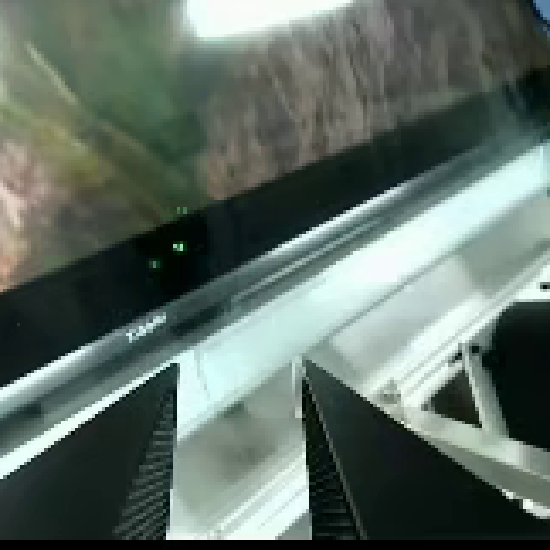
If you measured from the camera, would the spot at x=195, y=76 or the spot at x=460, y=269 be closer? the spot at x=195, y=76
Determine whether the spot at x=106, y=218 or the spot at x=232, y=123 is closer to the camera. the spot at x=106, y=218
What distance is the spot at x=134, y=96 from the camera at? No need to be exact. 43 centimeters
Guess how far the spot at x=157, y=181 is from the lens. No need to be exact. 45 centimeters
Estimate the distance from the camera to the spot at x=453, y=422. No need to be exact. 47 centimeters
